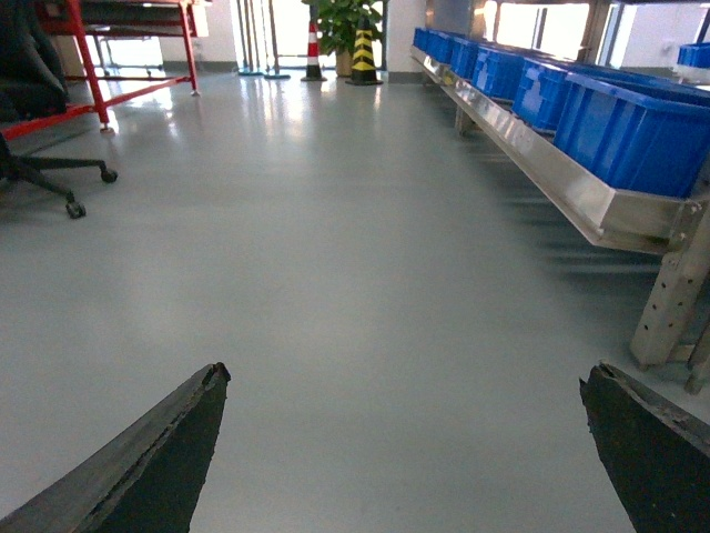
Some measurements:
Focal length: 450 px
[INFO] front-most of the point at 648,154, the point at 526,140: the point at 648,154
[INFO] the point at 620,469 z distance from camera: 8.7 cm
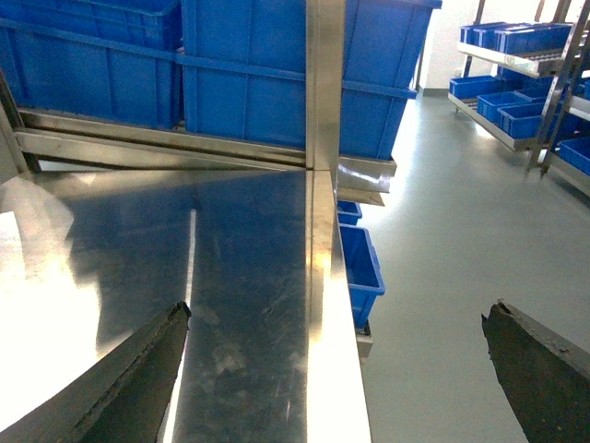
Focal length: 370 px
[INFO] front-most of the point at 193,310, the point at 287,119: the point at 193,310
[INFO] the point at 358,274 z distance from camera: 126.8 cm
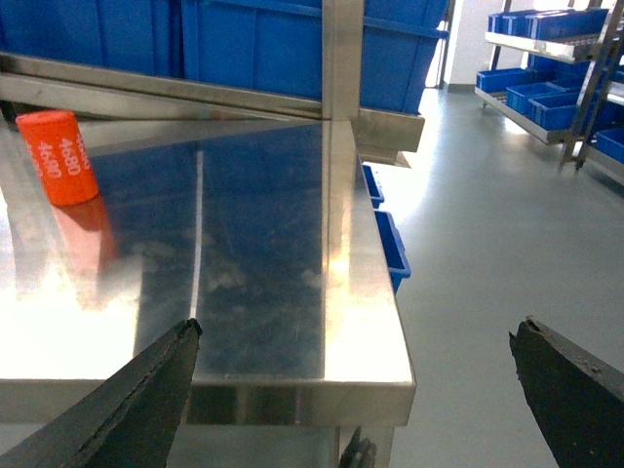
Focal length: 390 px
[INFO] front-most of the point at 78,316, the point at 68,152: the point at 78,316
[INFO] the point at 379,37 z distance from camera: 68.7 cm
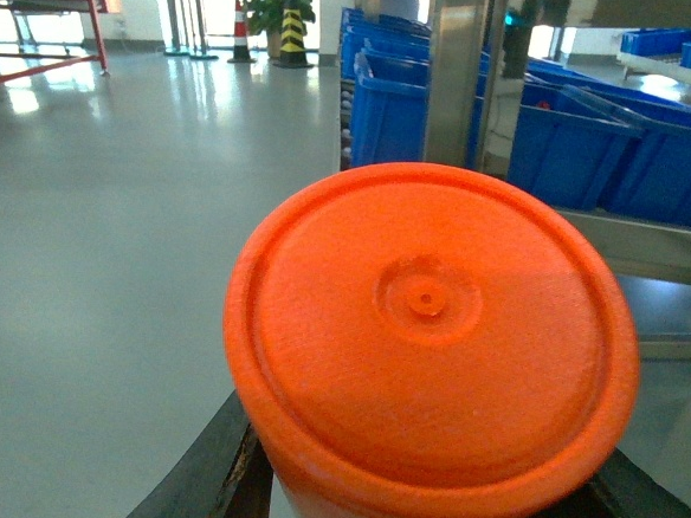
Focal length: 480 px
[INFO] front-most of the point at 482,5, the point at 457,345: the point at 457,345
[INFO] the point at 524,41 z distance from camera: 57.6 cm
